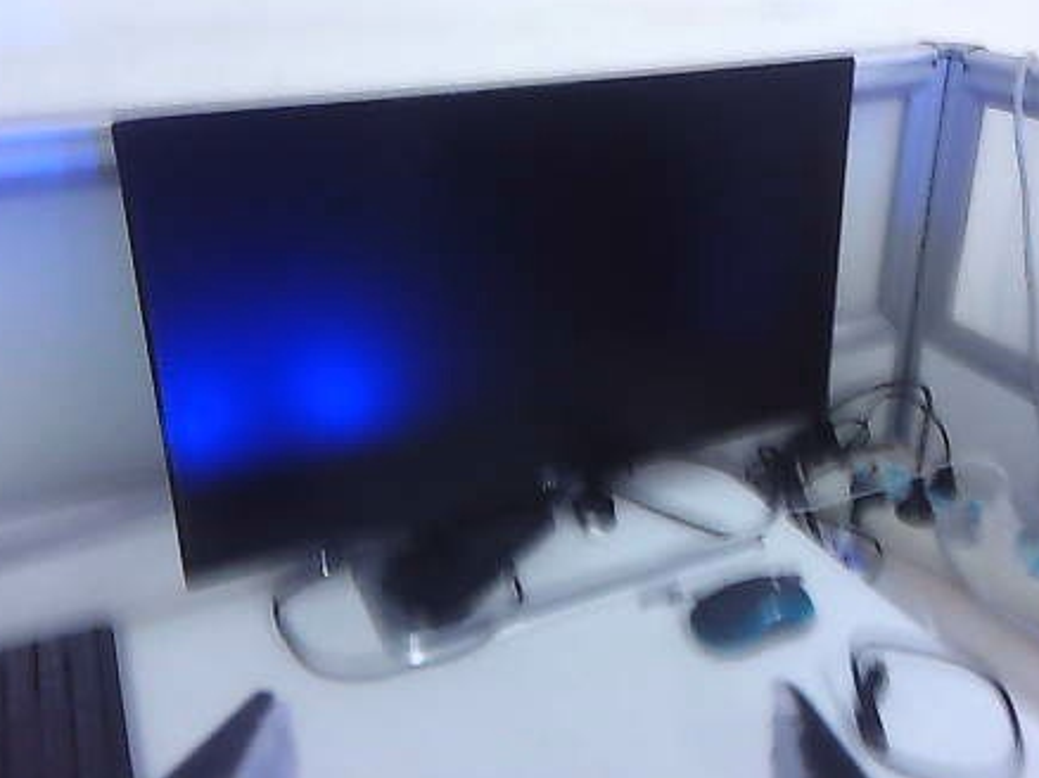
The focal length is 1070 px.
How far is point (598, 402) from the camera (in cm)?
83.8
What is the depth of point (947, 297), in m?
1.077
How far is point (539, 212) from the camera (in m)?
0.752
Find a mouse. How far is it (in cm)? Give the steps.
Pixel: (755, 608)
Edges: (693, 635), (808, 591)
Size in pixels = sqrt((808 - 693)^2 + (635 - 591)^2) = 123 px
True size ≈ 9.7 cm
Distance from the camera = focal length * true size / size in pixels = 1070 * 9.7 / 123 = 84.4 cm
